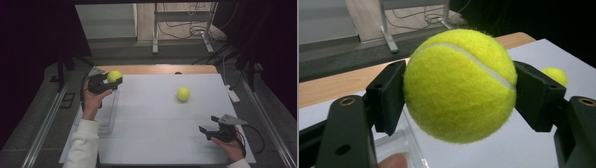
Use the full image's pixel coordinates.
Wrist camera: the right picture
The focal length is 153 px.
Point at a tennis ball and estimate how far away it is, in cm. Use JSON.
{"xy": [460, 85], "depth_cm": 7.8}
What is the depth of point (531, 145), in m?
0.279
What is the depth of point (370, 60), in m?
1.425
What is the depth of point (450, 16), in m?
2.265
